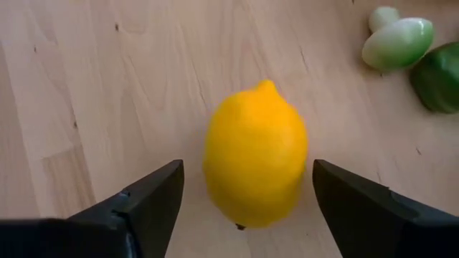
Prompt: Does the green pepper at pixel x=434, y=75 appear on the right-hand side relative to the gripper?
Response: yes

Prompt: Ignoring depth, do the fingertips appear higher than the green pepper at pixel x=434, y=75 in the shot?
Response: no

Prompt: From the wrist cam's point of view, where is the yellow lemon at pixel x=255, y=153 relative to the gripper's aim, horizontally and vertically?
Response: 0.000 m to the right, 0.013 m up

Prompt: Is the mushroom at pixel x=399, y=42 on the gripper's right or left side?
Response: right

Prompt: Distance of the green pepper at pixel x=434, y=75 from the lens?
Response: 0.112 m

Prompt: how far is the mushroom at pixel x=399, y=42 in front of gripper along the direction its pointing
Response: 0.021 m

